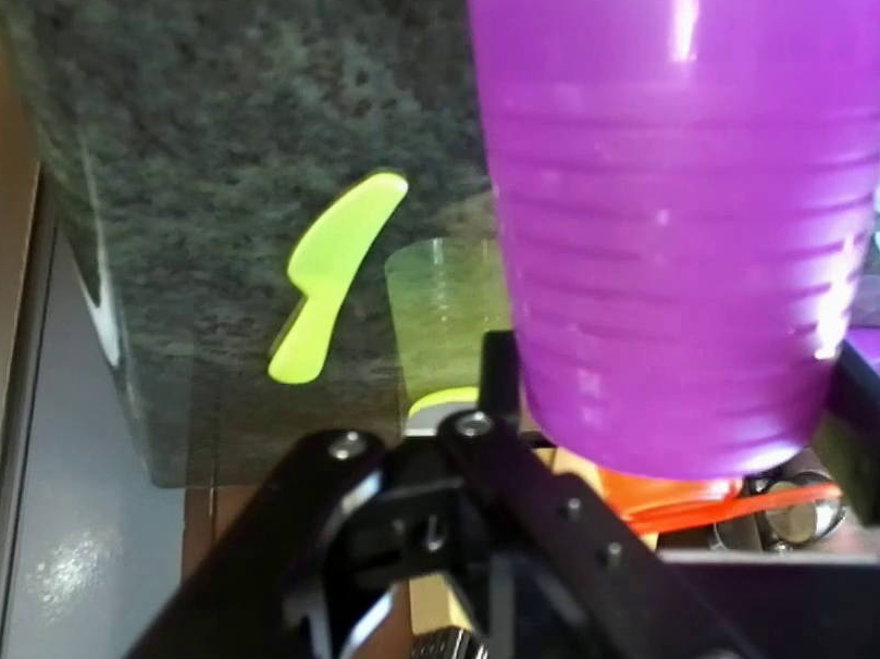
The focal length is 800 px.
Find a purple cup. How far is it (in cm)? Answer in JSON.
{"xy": [692, 169], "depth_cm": 11.0}
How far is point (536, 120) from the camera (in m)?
0.117
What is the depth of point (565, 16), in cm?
10.5
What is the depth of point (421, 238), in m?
0.270
